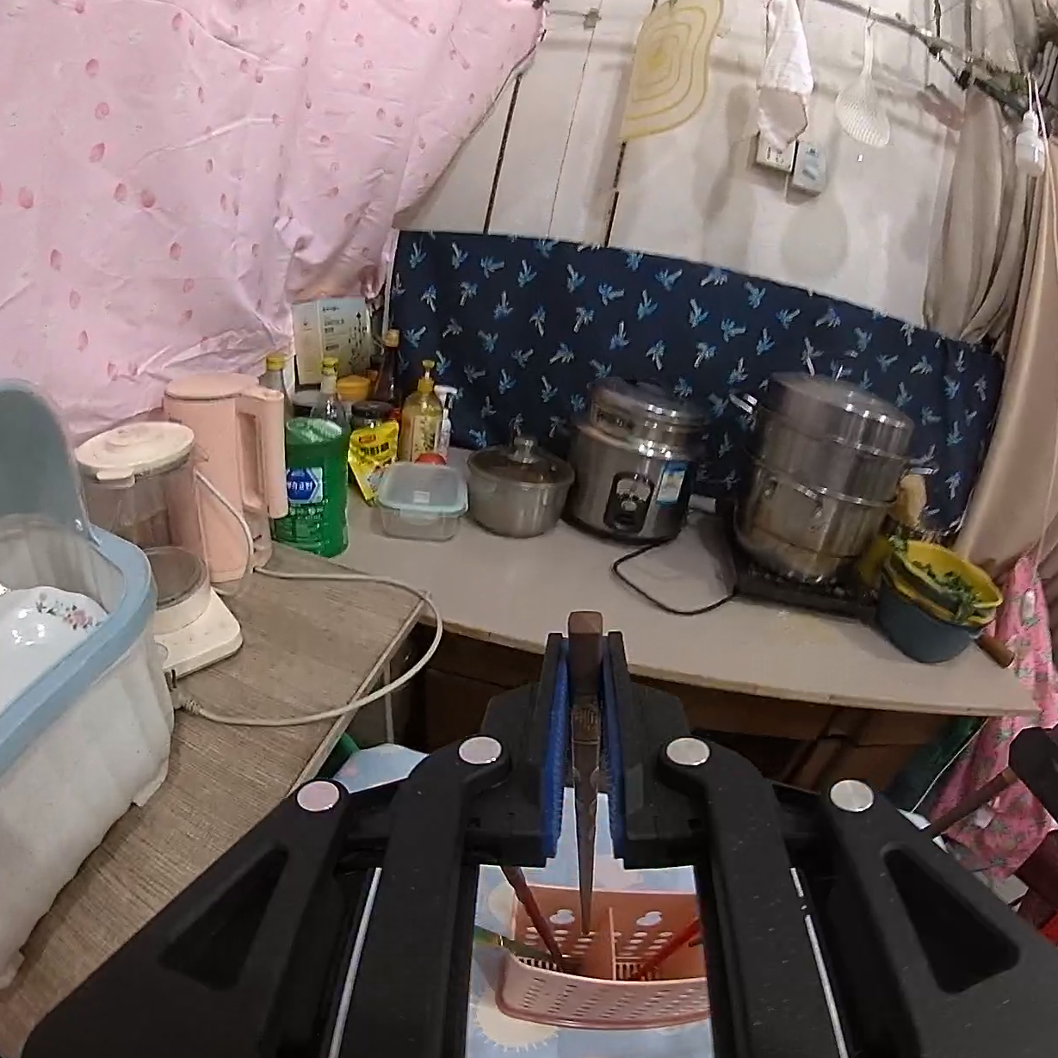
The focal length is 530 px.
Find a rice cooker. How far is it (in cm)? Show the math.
Pixel: (637, 442)
Endpoints: (571, 451), (695, 470)
Apparent size = sqrt((695 - 571)**2 + (470 - 451)**2) = 125 px
Actual size ~ 22.3 cm
Distance from the camera = focal length * actual size / apparent size = 530 * 22.3 / 125 = 94.6 cm
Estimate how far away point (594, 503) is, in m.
0.925
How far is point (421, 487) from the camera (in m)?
0.854
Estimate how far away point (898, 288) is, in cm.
105.6
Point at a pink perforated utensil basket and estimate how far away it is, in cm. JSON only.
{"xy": [633, 924], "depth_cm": 27.7}
